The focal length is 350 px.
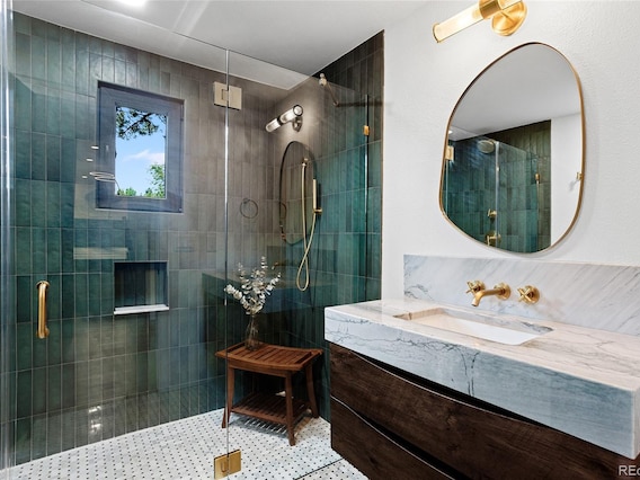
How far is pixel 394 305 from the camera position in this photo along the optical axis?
1577mm

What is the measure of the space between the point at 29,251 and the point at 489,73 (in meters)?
2.28

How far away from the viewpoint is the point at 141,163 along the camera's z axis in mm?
1893

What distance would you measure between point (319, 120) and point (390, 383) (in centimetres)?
156

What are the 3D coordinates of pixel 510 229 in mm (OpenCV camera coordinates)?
(788, -44, 1421)

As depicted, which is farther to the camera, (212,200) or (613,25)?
(212,200)

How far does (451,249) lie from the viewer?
1632 millimetres

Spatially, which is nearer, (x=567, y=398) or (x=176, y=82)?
(x=567, y=398)

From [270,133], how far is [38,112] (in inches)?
43.6

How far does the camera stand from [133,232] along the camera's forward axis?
193 centimetres

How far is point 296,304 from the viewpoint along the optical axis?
2.13 meters

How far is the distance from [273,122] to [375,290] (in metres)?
1.15

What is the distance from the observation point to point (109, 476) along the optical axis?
1.73 meters

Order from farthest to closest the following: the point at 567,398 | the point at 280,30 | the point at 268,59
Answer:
the point at 268,59 > the point at 280,30 > the point at 567,398

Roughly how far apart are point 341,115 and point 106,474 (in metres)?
2.29

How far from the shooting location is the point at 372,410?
4.28 ft

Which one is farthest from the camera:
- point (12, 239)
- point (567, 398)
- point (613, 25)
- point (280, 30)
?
point (280, 30)

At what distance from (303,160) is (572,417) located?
1.73 meters

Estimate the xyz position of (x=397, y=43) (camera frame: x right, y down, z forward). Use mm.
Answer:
(425, -1077, 1910)

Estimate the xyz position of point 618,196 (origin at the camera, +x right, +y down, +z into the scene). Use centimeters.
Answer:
(97, -14, 111)

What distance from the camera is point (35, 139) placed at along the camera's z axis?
173cm

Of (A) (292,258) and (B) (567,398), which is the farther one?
(A) (292,258)

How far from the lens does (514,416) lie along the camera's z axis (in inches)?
34.9
